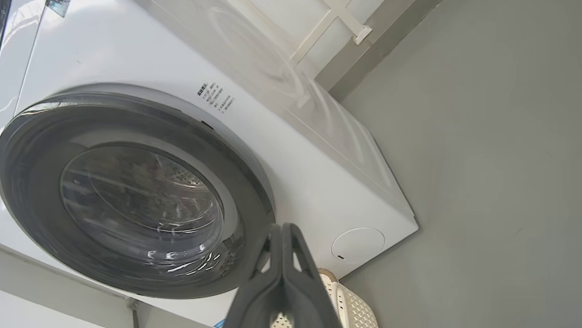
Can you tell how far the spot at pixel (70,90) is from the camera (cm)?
about 33.7 centimetres
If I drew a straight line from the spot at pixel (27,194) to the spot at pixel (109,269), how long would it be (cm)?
about 17.8 centimetres
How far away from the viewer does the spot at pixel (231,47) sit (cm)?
about 42.0 centimetres
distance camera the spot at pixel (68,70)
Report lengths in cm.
about 33.2 centimetres
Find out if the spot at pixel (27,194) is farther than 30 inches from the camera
no
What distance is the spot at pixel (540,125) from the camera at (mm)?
about 514 millimetres
